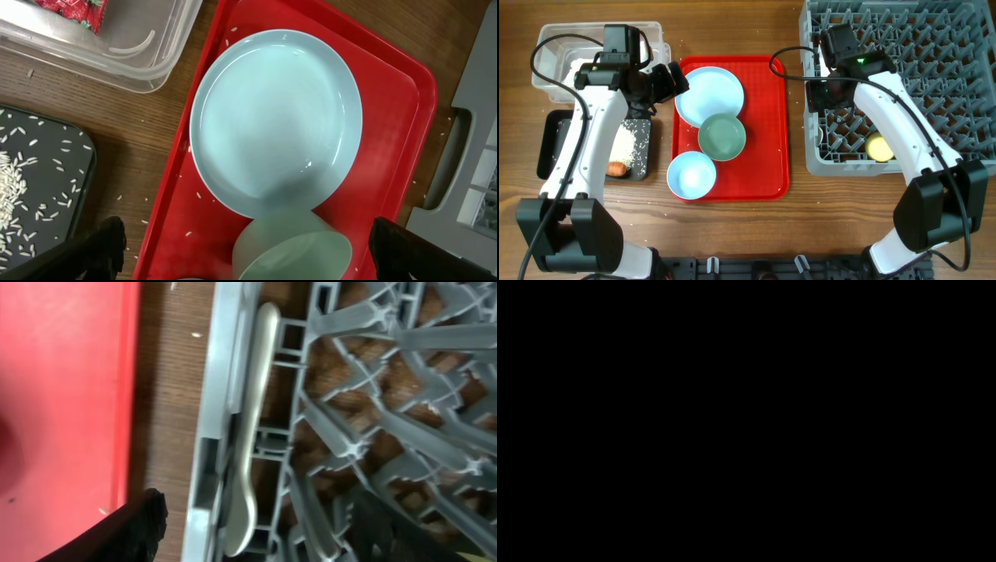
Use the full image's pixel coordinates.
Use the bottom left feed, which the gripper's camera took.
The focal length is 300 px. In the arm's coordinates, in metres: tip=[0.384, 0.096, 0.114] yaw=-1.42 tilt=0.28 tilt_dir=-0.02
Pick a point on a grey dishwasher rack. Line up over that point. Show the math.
Grey dishwasher rack: pixel (410, 348)
Where the gripper would land: (249, 416)
Gap right in the image ≈ 0.096 m
Gap up in the image ≈ 0.048 m
Image right, in the arm's axes = (cos(yaw), sin(yaw)) = (cos(-1.42), sin(-1.42)) = (0.150, -0.989)
Image up, in the arm's axes = (-sin(yaw), cos(yaw)) = (0.989, 0.150)
Move = gap right × image right + gap up × image up = 0.096 × (0.150, -0.989) + 0.048 × (0.989, 0.150) = (0.062, -0.088) m
New position = tip + move = (0.384, 0.096) + (0.062, -0.088) = (0.446, 0.008) m
Length of the move = √(0.062² + (-0.088)²) = 0.108 m
Lined up to begin with (within 0.02 m)? 0.108 ≥ 0.02, so no
